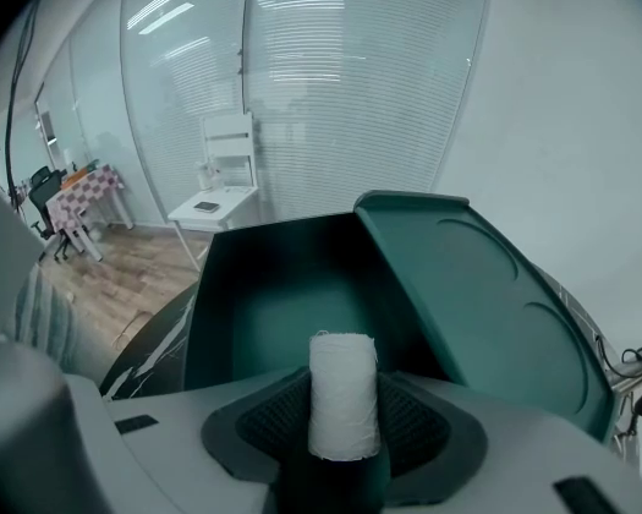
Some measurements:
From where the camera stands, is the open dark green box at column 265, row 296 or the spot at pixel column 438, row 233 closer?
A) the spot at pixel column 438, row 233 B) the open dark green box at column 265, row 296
A) the spot at pixel column 438, row 233
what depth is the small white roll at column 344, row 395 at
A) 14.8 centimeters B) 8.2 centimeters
B) 8.2 centimeters
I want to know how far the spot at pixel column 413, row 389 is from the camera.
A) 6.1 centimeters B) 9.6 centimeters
A) 6.1 centimeters
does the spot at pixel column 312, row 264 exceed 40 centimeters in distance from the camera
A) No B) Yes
A) No
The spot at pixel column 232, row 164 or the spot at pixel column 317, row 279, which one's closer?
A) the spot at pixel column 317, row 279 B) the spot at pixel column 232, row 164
A) the spot at pixel column 317, row 279
